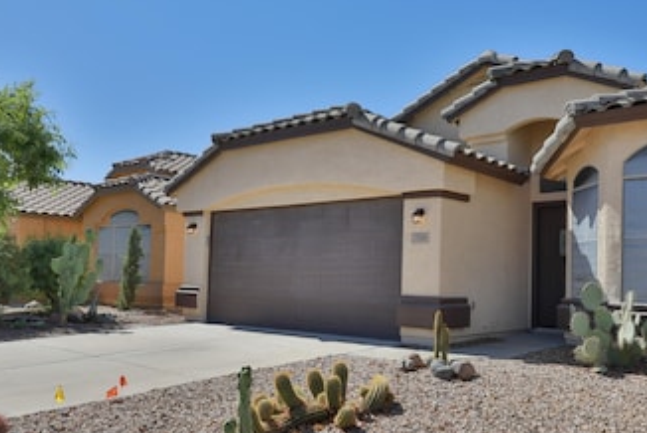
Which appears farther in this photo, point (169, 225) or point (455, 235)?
point (169, 225)

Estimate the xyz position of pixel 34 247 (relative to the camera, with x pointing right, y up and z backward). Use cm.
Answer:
(-679, -78, -1567)

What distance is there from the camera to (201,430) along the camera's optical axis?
5778mm

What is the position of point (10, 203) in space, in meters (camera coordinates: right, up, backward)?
(-8.54, 0.30, -18.38)

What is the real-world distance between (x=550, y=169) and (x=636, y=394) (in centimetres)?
590

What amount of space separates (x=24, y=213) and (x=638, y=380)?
21.6 metres

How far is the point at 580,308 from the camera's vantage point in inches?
386

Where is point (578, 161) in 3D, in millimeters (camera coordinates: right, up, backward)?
(4547, 970, -10505)

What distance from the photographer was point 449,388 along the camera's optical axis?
22.1 feet

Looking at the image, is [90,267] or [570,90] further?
[90,267]

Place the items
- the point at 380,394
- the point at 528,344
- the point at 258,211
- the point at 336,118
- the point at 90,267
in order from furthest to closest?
the point at 90,267 → the point at 258,211 → the point at 336,118 → the point at 528,344 → the point at 380,394

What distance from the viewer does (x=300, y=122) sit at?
43.5 feet

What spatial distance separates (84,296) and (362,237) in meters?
7.03

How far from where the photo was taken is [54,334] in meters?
13.1

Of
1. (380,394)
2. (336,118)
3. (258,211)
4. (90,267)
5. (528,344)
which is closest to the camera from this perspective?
(380,394)

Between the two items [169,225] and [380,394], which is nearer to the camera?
[380,394]

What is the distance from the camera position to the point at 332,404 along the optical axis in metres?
5.75

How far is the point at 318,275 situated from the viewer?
13183 millimetres

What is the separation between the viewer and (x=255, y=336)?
12.5 metres

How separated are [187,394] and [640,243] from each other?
22.7 feet

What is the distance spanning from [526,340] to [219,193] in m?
8.10

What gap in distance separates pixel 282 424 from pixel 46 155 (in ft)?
58.3

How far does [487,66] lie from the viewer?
622 inches
